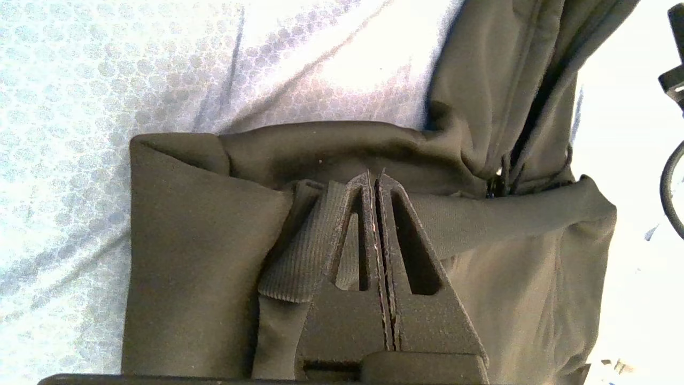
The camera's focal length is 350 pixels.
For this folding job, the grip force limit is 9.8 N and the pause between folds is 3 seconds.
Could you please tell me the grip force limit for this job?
9.8 N
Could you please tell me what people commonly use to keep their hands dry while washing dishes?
Rubber gloves
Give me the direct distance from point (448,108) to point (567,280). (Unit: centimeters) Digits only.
27.6
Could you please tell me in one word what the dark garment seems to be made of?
Fabric
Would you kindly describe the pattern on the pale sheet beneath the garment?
Small rounded, honeycomb-like cells
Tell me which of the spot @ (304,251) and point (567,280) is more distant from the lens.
point (567,280)
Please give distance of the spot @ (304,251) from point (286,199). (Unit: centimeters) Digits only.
2.6
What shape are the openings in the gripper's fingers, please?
The openings are long and narrow, tapering toward the fingertips.
